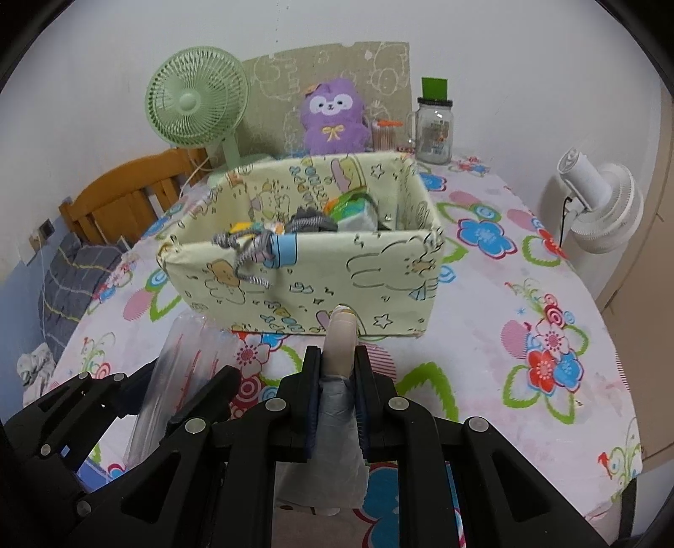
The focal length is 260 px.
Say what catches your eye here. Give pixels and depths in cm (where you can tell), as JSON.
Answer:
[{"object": "beige soft roll", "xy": [342, 333], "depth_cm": 11.3}, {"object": "flowered tablecloth", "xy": [527, 295], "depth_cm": 20.9}, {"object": "grey cord handle", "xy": [253, 253]}, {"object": "pale yellow fabric box", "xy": [379, 270], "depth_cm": 14.7}]

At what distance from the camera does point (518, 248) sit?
25.9cm

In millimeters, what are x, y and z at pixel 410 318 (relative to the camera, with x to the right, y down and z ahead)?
(53, 21, 179)

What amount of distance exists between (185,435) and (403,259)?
0.130 metres

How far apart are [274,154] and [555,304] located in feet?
2.225

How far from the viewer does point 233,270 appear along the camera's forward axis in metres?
0.153

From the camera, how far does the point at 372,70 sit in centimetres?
43.5

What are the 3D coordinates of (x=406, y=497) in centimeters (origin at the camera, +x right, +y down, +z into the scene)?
(1.7, 4.8, 4.4)

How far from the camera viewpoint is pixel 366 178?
0.249m

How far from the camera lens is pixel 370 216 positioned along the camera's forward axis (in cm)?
20.8

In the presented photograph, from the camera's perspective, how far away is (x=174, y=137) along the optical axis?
1.227 ft

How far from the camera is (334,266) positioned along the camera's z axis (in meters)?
0.147

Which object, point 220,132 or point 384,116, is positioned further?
point 384,116

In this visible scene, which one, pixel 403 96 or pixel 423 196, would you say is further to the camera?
pixel 403 96

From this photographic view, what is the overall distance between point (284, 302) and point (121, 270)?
36.2cm

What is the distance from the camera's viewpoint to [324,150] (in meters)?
0.465

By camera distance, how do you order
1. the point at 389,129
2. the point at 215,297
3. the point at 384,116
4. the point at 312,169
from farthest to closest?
the point at 384,116 → the point at 389,129 → the point at 312,169 → the point at 215,297

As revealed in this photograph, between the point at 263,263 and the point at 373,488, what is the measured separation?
6.08 inches
